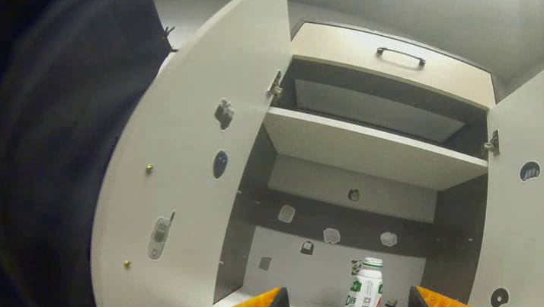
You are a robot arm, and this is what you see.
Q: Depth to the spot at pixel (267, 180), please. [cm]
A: 64.3 cm.
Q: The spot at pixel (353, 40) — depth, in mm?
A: 503 mm.
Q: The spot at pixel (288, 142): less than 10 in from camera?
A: No.
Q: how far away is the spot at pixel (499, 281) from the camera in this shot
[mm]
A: 200 mm.
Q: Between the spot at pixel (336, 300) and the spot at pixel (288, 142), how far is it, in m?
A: 0.489 m.
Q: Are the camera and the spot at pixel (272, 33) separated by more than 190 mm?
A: Yes.
